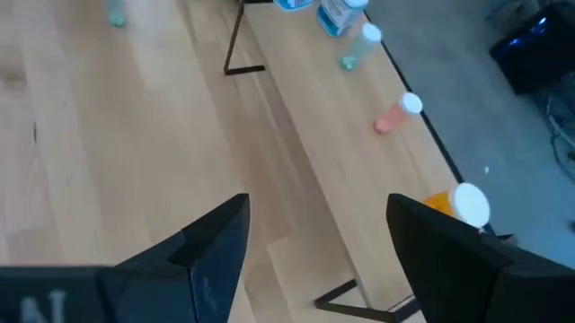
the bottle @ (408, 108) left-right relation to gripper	right
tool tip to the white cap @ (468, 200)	25 cm
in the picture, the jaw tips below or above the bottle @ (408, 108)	below
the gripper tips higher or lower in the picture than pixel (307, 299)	higher
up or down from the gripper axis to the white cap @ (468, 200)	down
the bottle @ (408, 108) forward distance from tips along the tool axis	23 cm
